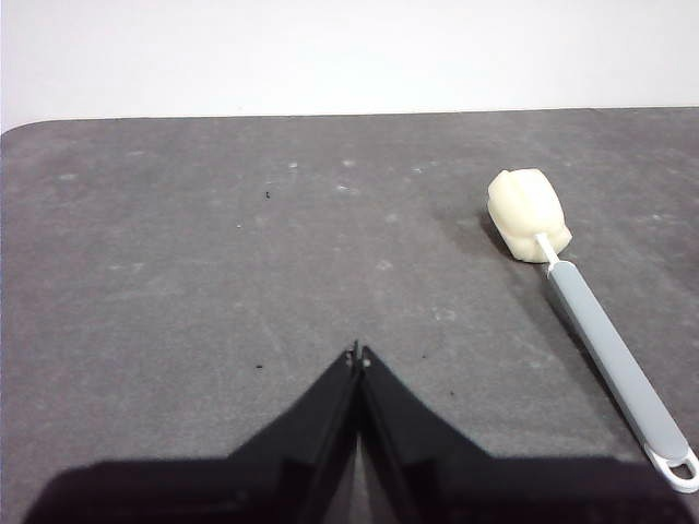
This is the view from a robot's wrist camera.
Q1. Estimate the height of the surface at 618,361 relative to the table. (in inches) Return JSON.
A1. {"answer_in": 0.7}

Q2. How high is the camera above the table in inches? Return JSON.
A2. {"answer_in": 8.4}

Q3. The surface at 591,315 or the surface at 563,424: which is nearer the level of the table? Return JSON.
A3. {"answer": "surface at 563,424"}

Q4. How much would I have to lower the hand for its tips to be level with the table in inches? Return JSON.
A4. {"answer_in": 4.7}

